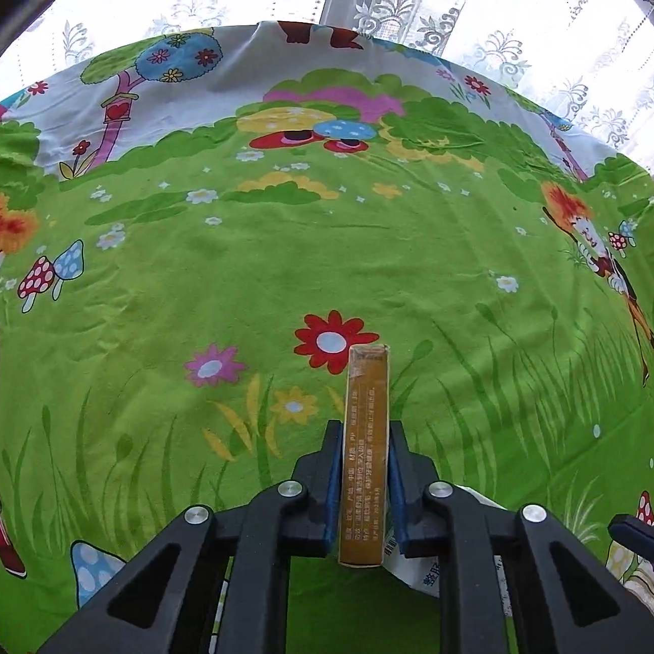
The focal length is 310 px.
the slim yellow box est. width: 1.5 cm
